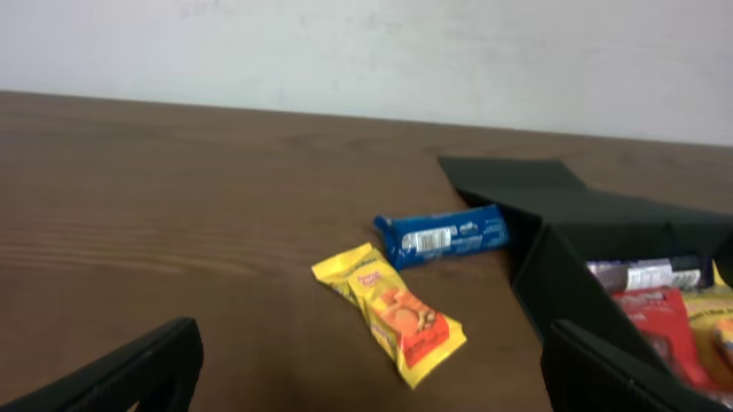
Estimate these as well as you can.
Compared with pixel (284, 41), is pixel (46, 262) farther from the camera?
No.
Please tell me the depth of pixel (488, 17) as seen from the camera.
54.0 centimetres.
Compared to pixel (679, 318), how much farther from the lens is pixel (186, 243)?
6.1 centimetres.
